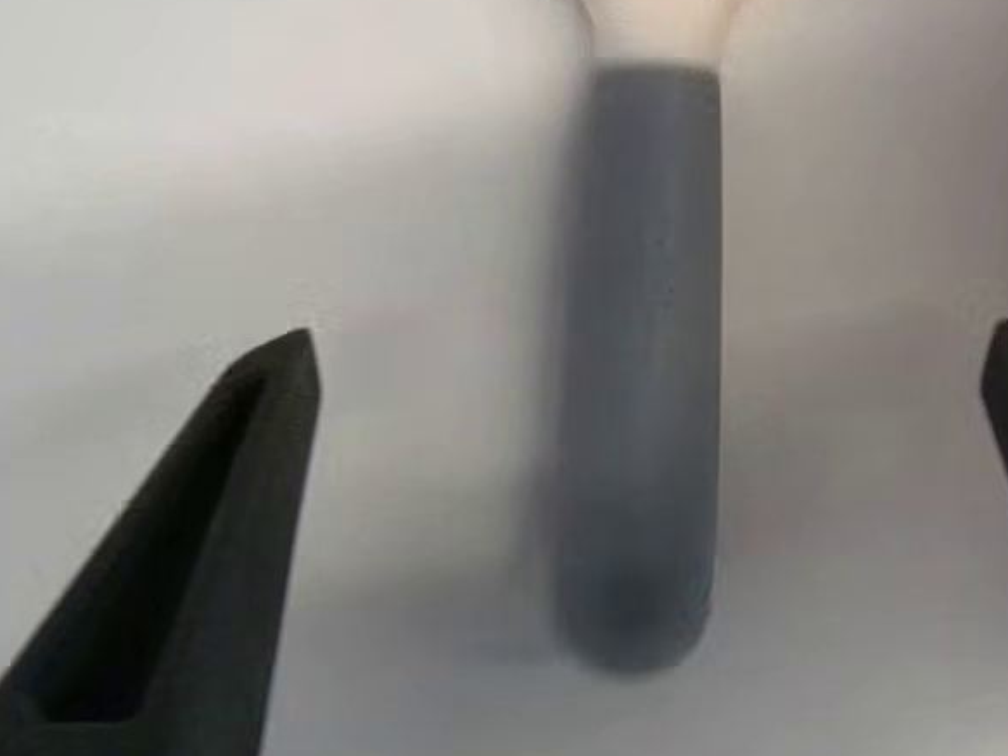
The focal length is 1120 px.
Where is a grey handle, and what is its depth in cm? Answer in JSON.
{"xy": [637, 443], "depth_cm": 15.8}
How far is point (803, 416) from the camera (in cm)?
17.6
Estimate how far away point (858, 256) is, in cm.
17.2
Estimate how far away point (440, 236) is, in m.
0.165
